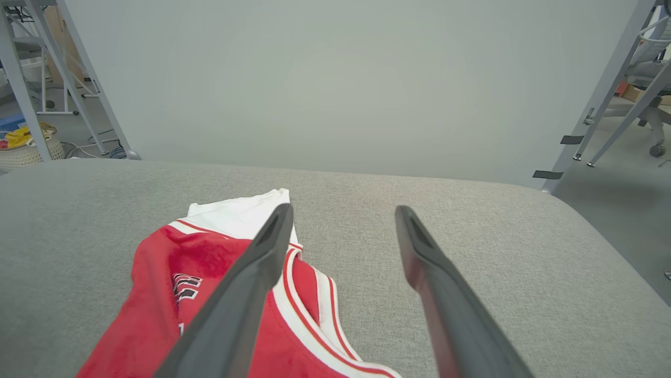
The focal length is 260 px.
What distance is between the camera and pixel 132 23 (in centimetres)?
56.6

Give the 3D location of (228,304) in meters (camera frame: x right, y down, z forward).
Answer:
(-0.027, 0.029, 0.064)

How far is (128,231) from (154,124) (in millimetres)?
530

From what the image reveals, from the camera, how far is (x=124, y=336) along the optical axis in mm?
200

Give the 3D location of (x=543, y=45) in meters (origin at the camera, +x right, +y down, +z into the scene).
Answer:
(0.398, -0.273, 0.472)

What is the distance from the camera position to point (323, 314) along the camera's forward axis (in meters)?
0.216

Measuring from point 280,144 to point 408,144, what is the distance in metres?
0.331

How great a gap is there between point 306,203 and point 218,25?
461 millimetres

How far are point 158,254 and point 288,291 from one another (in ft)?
0.464

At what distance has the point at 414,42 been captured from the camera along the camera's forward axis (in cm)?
50.5

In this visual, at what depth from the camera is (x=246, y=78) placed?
600 millimetres

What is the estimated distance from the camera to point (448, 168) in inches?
25.61

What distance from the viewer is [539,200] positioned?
0.417 meters

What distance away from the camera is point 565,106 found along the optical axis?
527mm

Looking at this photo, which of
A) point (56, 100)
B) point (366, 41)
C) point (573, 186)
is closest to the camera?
point (366, 41)

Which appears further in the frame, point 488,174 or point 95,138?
point 95,138

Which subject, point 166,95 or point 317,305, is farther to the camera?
point 166,95

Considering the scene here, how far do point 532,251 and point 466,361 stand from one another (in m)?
0.336

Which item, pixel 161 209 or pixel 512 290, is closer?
pixel 512 290

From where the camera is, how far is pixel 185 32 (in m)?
0.560

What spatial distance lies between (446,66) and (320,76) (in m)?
0.266

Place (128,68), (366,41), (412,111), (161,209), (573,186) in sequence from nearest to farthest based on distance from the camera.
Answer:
1. (161,209)
2. (366,41)
3. (412,111)
4. (128,68)
5. (573,186)

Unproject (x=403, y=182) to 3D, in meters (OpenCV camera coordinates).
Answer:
(0.118, -0.010, 0.441)
